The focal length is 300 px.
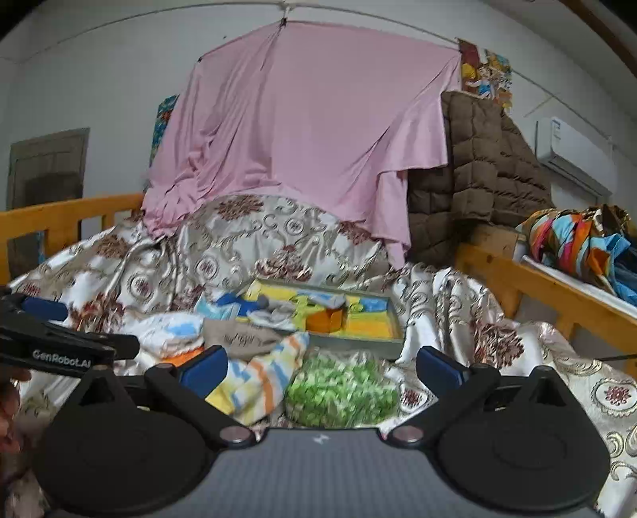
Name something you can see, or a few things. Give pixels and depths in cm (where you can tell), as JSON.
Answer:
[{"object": "grey tray", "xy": [358, 344]}, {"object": "pink sheet", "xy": [311, 132], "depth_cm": 114.8}, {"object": "striped towel", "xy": [259, 378], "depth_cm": 31.5}]

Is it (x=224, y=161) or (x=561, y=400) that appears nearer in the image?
(x=561, y=400)

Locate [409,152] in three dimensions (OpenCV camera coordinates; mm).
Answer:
(297, -426, 911)

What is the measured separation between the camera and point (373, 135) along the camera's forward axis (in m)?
1.159

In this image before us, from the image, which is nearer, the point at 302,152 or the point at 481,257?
the point at 481,257

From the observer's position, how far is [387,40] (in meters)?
1.072

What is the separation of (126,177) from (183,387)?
5.162 feet

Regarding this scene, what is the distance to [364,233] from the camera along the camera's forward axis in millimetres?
942

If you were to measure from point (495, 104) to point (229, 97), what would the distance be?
109.9 cm

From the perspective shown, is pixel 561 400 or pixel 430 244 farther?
pixel 430 244

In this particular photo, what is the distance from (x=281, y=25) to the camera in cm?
102.9

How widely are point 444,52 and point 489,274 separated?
1208 millimetres

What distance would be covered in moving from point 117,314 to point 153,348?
166 mm

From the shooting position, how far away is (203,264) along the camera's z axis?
2.284 ft

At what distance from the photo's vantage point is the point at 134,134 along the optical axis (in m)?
1.147

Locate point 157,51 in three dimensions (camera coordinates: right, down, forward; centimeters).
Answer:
(-85.9, -117.4, 101.6)

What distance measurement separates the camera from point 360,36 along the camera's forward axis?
3.496 ft

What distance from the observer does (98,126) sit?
3.615 feet
